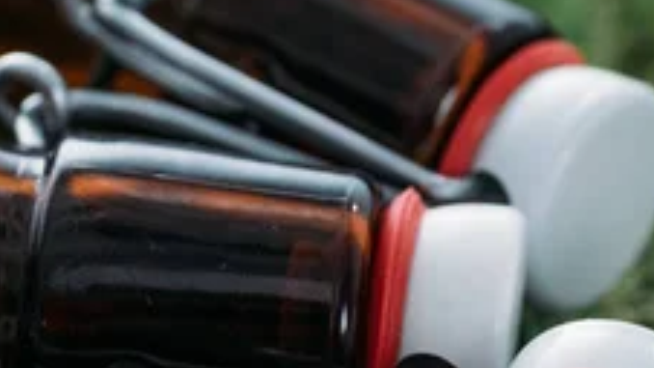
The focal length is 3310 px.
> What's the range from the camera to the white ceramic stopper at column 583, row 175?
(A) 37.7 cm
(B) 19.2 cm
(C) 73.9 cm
A
